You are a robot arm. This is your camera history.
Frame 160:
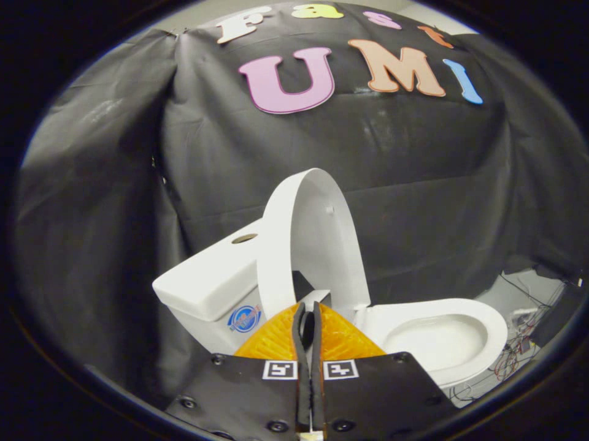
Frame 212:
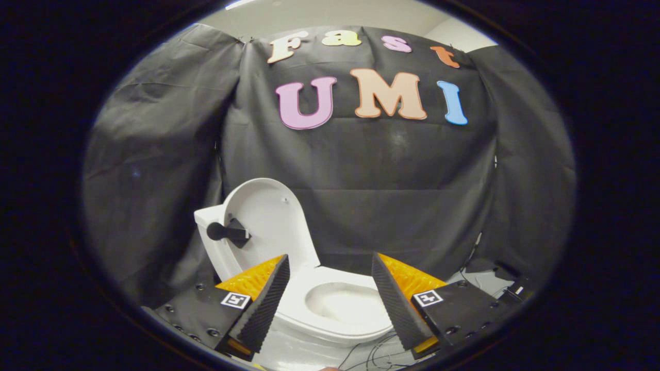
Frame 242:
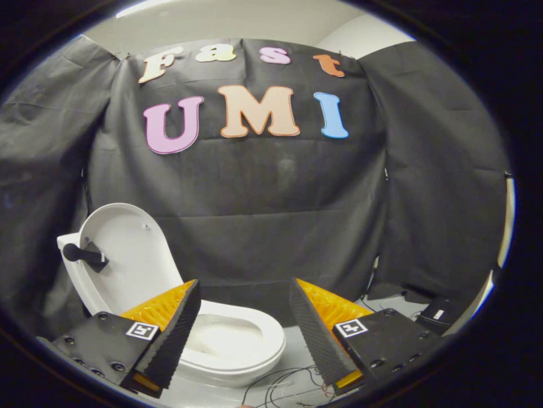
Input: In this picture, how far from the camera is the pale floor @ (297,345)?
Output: 559 millimetres.
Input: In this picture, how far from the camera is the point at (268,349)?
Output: 276 millimetres.
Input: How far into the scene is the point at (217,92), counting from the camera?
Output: 659 millimetres.
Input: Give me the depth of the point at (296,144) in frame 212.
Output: 748 millimetres.
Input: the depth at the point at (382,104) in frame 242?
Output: 830 millimetres.
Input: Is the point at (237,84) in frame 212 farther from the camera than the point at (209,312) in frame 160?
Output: Yes.
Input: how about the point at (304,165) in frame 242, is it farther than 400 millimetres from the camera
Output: Yes.
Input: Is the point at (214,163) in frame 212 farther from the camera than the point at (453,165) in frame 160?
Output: Yes.
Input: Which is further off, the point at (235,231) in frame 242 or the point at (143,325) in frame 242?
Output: The point at (235,231) in frame 242.
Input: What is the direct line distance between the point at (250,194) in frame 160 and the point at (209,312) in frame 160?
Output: 493 millimetres.
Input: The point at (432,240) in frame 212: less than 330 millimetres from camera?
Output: No.
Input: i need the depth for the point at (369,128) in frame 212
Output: 675 millimetres.
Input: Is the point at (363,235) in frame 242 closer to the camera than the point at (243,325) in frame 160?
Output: No.
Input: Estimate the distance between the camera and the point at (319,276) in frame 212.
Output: 518 millimetres.
